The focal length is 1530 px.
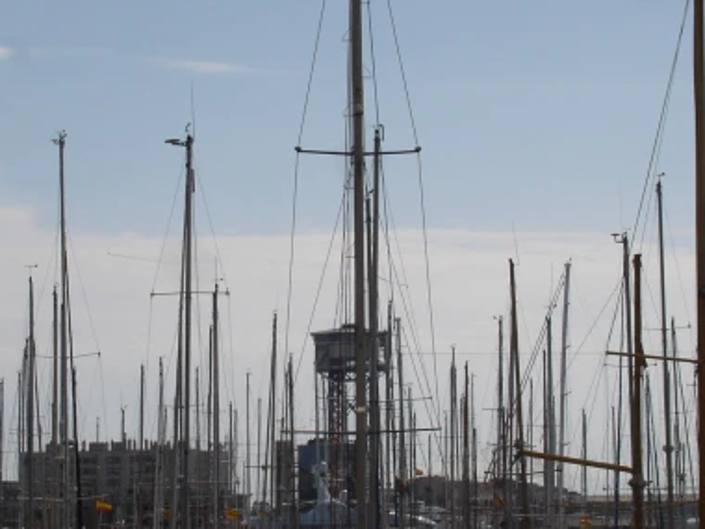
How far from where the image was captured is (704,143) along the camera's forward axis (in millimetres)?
18663

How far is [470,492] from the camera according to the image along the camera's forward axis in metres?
76.2

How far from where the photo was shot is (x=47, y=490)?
4548 centimetres

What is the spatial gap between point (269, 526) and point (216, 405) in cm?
2118

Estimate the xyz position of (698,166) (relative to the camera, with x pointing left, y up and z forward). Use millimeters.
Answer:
(-4229, 1200, 18692)

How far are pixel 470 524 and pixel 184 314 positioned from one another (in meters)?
38.1

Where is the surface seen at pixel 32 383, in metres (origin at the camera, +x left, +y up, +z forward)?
(9.80, -3.64, 46.63)

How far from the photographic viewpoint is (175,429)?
40280 millimetres

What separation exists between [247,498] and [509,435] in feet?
68.7

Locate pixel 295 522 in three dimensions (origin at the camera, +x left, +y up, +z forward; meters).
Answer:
(2.08, -9.48, 56.00)

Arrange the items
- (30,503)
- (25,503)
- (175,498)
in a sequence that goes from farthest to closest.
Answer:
(25,503) > (30,503) > (175,498)

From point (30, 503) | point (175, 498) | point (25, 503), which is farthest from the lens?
point (25, 503)

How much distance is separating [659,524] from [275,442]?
1619 cm

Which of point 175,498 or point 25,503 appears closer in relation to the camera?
point 175,498

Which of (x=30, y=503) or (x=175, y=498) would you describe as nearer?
(x=175, y=498)

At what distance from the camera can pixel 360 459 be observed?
20.8 meters

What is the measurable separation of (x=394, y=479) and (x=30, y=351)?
12739 millimetres

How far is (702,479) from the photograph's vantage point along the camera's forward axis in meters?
18.0

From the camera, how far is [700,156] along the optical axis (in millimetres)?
18677

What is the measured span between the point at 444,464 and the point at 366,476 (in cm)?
4863

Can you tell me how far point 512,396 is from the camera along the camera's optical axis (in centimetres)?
5215

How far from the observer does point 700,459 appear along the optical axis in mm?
18424
